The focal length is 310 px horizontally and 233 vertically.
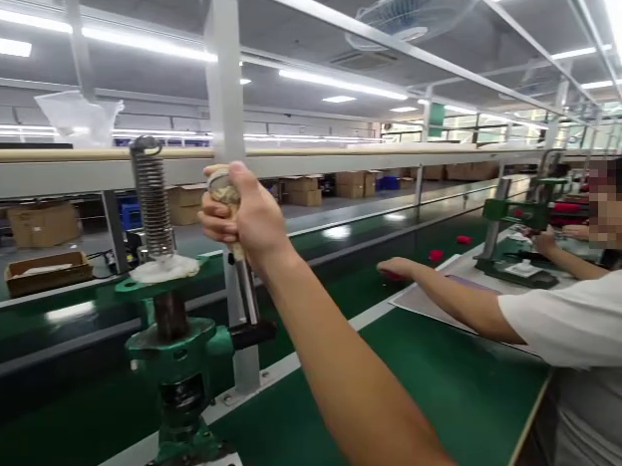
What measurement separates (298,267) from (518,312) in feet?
1.603

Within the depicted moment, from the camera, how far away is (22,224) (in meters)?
3.657

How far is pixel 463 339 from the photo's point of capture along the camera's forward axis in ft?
2.283

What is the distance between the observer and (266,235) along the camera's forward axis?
0.279 m

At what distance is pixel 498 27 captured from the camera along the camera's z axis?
1603mm

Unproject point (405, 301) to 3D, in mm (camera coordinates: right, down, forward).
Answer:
(236, 228, 840)

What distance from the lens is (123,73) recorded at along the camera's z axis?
3.329ft

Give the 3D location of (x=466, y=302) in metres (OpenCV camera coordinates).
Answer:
(0.314, 0.185, 0.683)

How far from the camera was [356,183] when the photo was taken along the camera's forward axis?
275.86 inches

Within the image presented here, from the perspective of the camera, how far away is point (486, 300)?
0.686 metres

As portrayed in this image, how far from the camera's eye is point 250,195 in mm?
276

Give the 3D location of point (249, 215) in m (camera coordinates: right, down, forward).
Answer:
(-0.055, -0.021, 0.273)

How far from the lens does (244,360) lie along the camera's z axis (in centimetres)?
51.0
